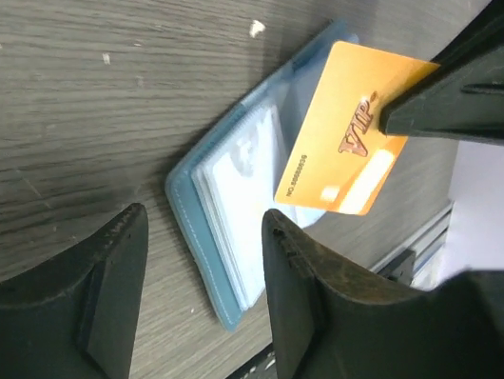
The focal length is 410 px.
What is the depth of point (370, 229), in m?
0.370
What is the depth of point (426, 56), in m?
0.385
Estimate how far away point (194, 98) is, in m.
0.169
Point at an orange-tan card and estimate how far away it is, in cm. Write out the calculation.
Location: (342, 157)
Edge pixels: (325, 208), (386, 52)
Size in the image = sqrt((386 - 325)^2 + (208 - 52)^2) = 168 px
Actual size ≈ 8.2 cm
Depth = focal length * actual size / size in the image = 410 * 8.2 / 168 = 20.0 cm
